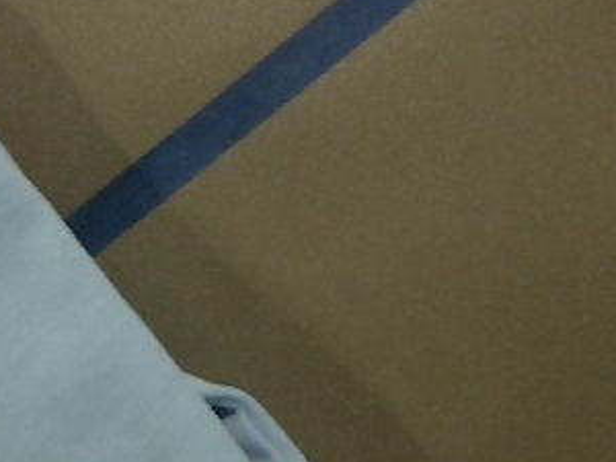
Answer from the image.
depth to pixel (60, 440) (meters)	0.177
straight-line distance pixel (596, 391) to pixel (592, 292) (meters)	0.018
Euclidean distance pixel (598, 70) to pixel (60, 440) (meters)	0.121
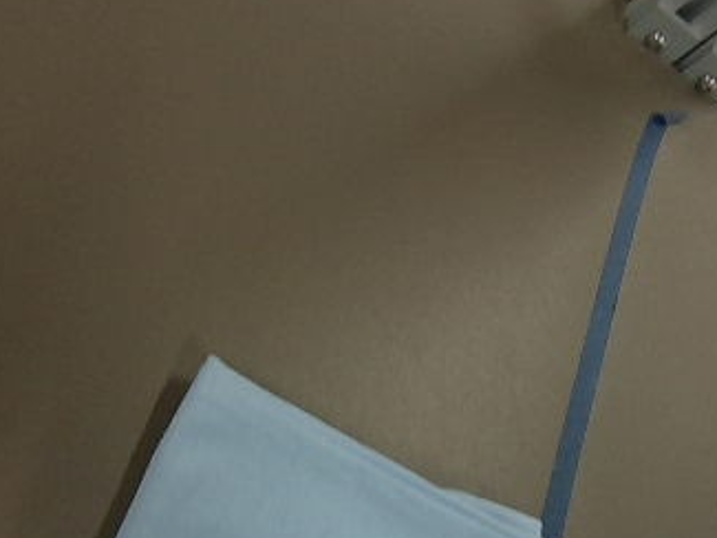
depth to pixel (596, 65) (meters)	0.450
straight-line distance pixel (93, 417) to pixel (292, 256) (meters)	0.085
Euclidean distance pixel (409, 426) to pixel (682, 386) (meters)	0.132
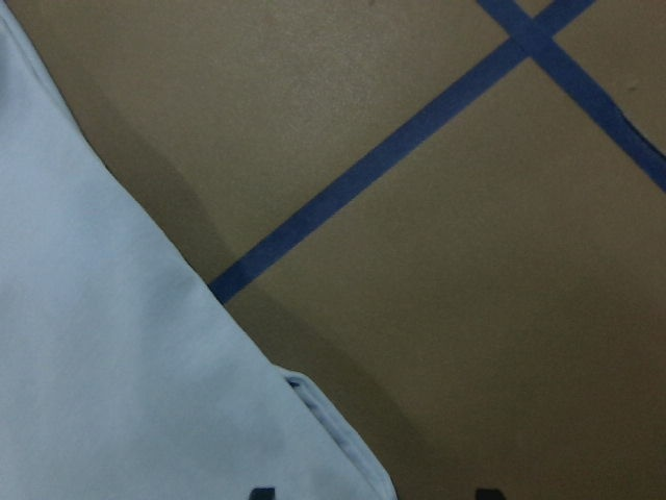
depth to pixel (381, 92) (meters)	0.185
straight-line distance pixel (381, 92) to pixel (346, 61) (meters)	0.019
Euclidean distance pixel (340, 36) to pixel (535, 357) (meters)	0.140
